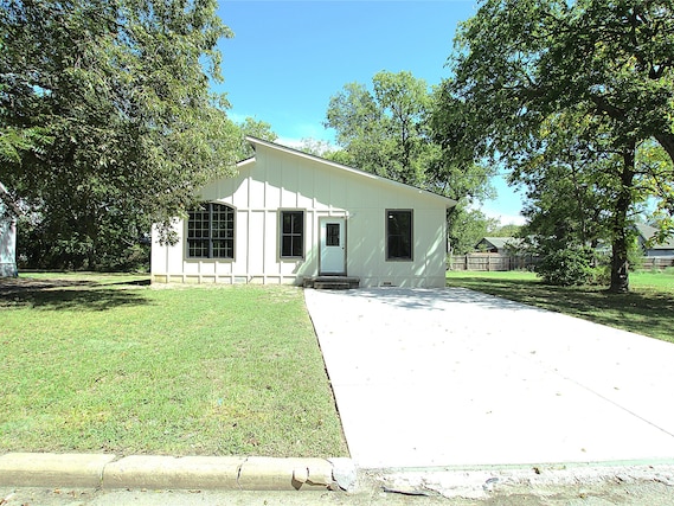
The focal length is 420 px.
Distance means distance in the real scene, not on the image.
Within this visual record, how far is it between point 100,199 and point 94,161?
2.59 metres

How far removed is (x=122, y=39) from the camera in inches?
337

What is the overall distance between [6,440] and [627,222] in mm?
19276

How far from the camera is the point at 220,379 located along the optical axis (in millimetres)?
4383

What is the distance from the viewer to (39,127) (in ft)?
23.8

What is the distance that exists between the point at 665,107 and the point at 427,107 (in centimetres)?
1818

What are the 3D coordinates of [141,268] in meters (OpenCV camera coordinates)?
(-11.41, 0.90, 24.18)

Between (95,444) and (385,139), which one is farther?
(385,139)

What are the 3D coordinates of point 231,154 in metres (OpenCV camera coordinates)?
(-3.28, -3.05, 12.91)

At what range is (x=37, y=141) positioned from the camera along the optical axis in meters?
7.95

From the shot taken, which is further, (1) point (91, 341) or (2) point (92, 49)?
(2) point (92, 49)

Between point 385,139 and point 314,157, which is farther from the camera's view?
point 385,139

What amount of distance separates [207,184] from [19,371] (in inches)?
408

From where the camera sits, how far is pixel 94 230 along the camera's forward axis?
1083cm

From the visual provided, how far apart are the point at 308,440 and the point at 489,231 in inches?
3219

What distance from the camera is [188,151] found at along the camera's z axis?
9.35 m

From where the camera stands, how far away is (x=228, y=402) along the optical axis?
3.77m

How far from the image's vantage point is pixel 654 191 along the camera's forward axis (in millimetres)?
16085

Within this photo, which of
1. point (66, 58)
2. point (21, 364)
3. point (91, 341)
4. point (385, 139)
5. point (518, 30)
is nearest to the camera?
point (21, 364)

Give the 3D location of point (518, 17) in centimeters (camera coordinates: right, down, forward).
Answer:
(526, -684, 1220)

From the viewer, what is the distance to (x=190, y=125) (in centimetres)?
935

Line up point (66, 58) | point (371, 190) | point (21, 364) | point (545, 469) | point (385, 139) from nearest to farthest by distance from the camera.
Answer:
point (545, 469) → point (21, 364) → point (66, 58) → point (371, 190) → point (385, 139)

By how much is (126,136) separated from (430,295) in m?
8.82
